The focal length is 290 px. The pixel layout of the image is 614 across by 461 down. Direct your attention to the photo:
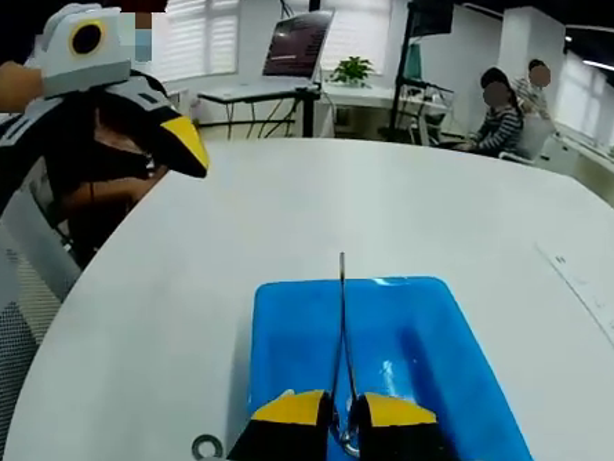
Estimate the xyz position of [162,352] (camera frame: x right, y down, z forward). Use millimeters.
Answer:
(-111, 86, 184)

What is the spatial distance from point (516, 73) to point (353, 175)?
4.043m

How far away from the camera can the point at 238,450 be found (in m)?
0.059

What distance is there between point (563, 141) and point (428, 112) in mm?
1701

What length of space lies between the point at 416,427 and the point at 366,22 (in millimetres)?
4593

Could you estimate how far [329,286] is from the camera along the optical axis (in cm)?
17.5

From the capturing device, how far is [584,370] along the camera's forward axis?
5.64 inches

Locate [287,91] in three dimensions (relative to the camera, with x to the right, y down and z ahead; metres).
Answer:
(-0.058, -0.353, 0.684)

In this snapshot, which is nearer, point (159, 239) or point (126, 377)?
point (126, 377)

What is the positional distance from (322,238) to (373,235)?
0.192 feet

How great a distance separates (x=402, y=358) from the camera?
0.181 m

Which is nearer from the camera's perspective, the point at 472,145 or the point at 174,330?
the point at 174,330

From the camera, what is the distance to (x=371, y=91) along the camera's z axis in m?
2.327

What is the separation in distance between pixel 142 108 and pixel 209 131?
4279 millimetres

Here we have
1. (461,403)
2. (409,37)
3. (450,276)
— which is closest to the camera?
(461,403)

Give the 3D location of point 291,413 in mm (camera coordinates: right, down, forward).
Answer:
(-7, 59, 82)

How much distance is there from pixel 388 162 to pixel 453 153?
0.251 meters

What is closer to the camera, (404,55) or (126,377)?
(126,377)

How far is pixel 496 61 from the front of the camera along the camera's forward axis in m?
3.275

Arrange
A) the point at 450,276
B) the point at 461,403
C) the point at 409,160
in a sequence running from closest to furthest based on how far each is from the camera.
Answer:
1. the point at 461,403
2. the point at 450,276
3. the point at 409,160

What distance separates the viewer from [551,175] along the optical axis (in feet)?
2.163

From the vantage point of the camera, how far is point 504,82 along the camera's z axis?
4.840ft

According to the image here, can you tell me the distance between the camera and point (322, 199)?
396mm
